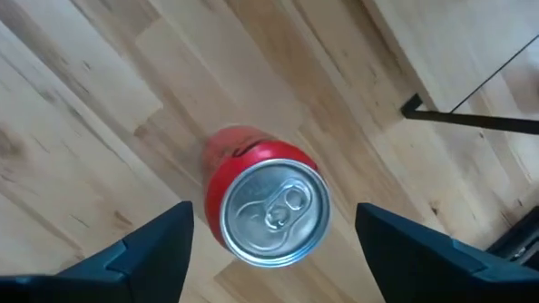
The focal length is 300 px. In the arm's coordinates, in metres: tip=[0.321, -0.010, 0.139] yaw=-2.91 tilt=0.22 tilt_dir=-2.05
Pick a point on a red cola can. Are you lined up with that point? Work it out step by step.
Red cola can: pixel (267, 204)
Going straight down, the gripper lands at: (268, 192)
Error right in the picture ~ 0.000 m
Error up in the picture ~ -0.005 m
Picture right, in the arm's axes = (cos(yaw), sin(yaw)) = (cos(-2.91), sin(-2.91)) = (-0.973, -0.230)
Picture up, in the arm's axes = (-sin(yaw), cos(yaw)) = (0.230, -0.973)
Move = error right * picture right + error up * picture up = 0.000 * (-0.973, -0.230) + (-0.005) * (0.230, -0.973) = (-0.001, 0.005) m
Goal = tip + move = (0.321, -0.010) + (-0.001, 0.005) = (0.320, -0.005) m
Distance to move = sqrt((-0.001)**2 + 0.005**2) = 0.005 m
Lined up (within 0.02 m)? 0.005 < 0.02, so yes
